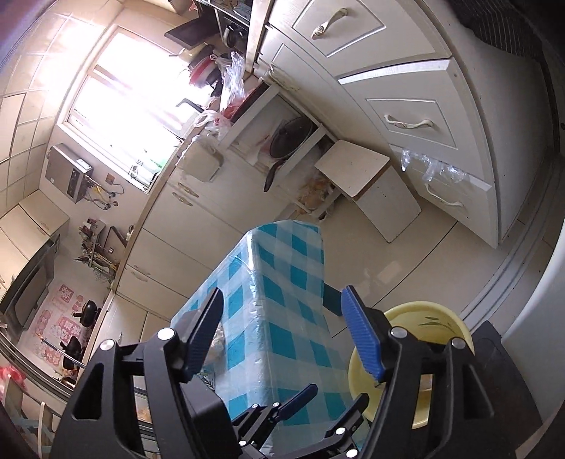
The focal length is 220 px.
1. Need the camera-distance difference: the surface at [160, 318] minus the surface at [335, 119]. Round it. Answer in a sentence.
The distance from the camera to the surface at [160, 318] exceeds that to the surface at [335, 119] by 88 cm.
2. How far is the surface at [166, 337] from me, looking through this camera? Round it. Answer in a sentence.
The z-distance from the camera to the surface at [166, 337] is 7 cm.
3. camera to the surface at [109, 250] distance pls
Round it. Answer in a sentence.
Relative to the camera, the surface at [109, 250] sits at a depth of 158 cm.
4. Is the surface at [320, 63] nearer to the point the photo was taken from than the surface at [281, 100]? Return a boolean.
True
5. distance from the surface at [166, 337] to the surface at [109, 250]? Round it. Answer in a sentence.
The vector from the surface at [166, 337] to the surface at [109, 250] has a length of 221 cm.
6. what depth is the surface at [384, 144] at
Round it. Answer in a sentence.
The camera is separated from the surface at [384, 144] by 54 cm.
